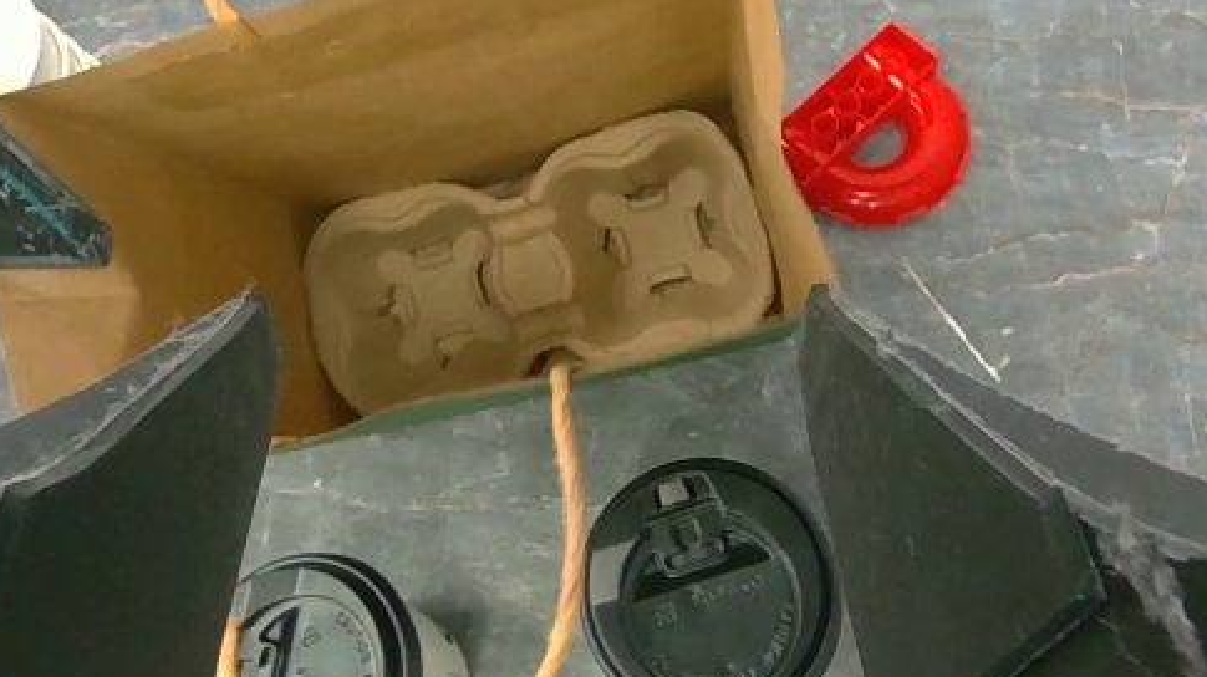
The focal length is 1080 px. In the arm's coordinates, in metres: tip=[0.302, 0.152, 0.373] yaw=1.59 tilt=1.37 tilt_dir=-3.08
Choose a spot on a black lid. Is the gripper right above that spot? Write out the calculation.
Black lid: at (710, 566)
Spot straight below the gripper: (726, 575)
Offset right in the picture ≈ -0.005 m
Offset up in the picture ≈ 0.003 m
Picture right, in the arm's axes = (cos(yaw), sin(yaw)) = (cos(1.59), sin(1.59)) = (-0.019, 1.000)
Picture up, in the arm's axes = (-sin(yaw), cos(yaw)) = (-1.000, -0.019)
Move = offset right × picture right + offset up × picture up = -0.005 × (-0.019, 1.000) + 0.003 × (-1.000, -0.019) = (-0.003, -0.005) m
Goal = tip + move = (0.302, 0.152) + (-0.003, -0.005) = (0.299, 0.147) m
Distance to move = √((-0.003)² + (-0.005)²) = 0.006 m
Lined up (within 0.02 m)? 0.006 < 0.02, so yes
